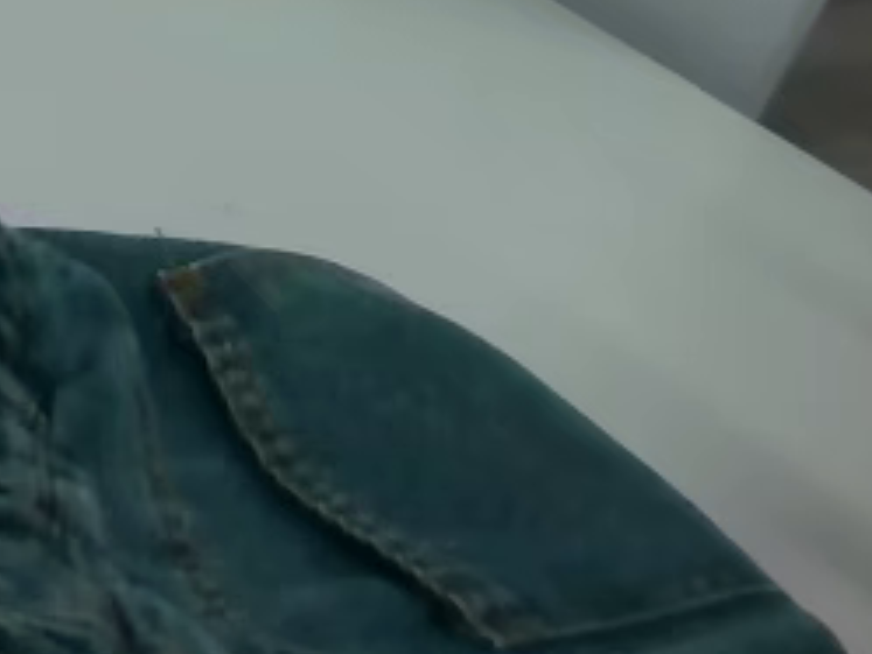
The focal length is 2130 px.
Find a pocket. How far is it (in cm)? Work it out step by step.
Pixel: (414, 438)
Opposite edges: (187, 268), (653, 621)
Apparent size = sqrt((653 - 187)**2 + (621 - 268)**2) = 585 px
True size ~ 11.8 cm
Distance = focal length * true size / apparent size = 2130 * 11.8 / 585 = 43.0 cm
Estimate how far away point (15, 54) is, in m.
0.64
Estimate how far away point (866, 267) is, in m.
0.79
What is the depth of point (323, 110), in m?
0.70
